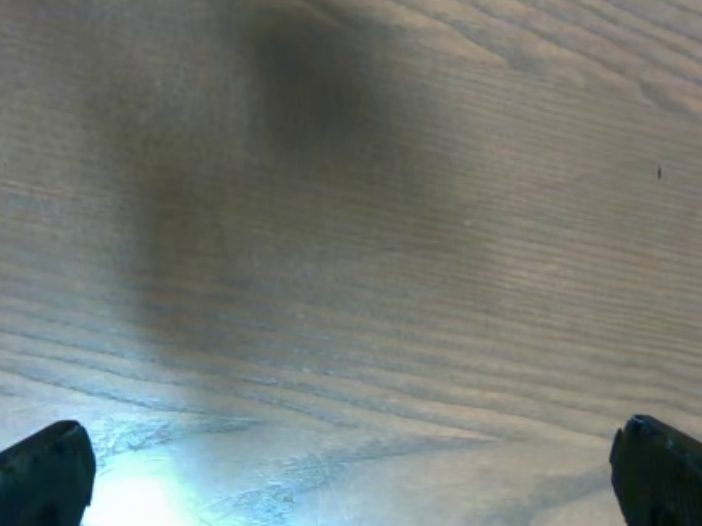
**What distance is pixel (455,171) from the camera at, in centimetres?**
About 26.2 cm.

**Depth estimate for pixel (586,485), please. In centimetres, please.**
Roughly 26.5 cm.

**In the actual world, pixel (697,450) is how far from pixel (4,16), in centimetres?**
I'd say 26.7 cm.

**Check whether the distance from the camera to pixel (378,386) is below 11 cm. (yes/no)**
no

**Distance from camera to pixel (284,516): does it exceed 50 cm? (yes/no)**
no

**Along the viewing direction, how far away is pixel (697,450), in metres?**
Maybe 0.078 m.

